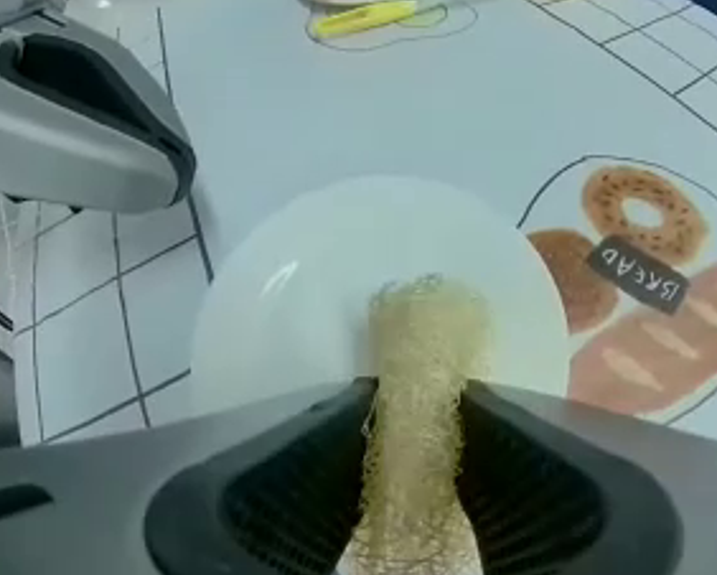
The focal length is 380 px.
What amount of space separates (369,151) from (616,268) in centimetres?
14.3

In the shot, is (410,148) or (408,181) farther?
(410,148)

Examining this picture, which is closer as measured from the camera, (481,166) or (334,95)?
(481,166)

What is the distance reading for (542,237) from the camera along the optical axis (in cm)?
16.7

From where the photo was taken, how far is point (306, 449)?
0.081 m

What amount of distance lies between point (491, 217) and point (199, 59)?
277 millimetres

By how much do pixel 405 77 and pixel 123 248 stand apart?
0.671 ft

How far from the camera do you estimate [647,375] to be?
135mm

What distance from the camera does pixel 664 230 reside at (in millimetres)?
153

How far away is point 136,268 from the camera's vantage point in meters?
0.204

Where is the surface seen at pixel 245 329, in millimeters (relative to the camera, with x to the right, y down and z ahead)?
(-49, 19, 170)

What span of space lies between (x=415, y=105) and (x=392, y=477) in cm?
19.8

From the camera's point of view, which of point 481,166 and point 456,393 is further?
point 481,166

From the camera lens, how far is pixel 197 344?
0.168 meters

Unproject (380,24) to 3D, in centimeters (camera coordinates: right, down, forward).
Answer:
(1.1, -20.3, 25.4)

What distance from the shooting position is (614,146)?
0.578 feet

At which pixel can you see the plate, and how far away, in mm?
[265, 301], 174 mm

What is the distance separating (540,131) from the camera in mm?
190
